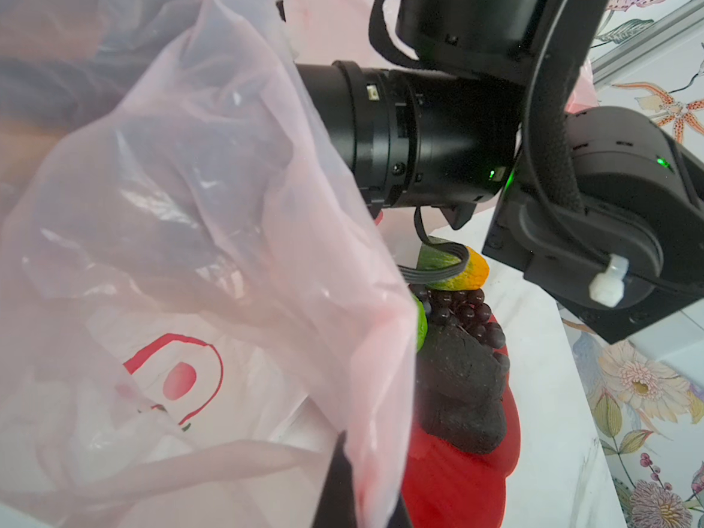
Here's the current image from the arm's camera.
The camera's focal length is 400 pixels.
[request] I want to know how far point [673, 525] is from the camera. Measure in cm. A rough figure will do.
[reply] It's roughly 65 centimetres from the lens.
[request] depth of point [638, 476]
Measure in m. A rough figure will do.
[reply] It's 0.69 metres away.
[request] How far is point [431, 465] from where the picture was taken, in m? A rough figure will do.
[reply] 0.38 metres.
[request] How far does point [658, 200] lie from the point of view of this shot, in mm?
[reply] Somewhere near 135 millimetres.
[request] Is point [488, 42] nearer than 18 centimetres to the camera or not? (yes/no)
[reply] yes
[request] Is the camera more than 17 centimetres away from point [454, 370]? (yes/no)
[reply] yes
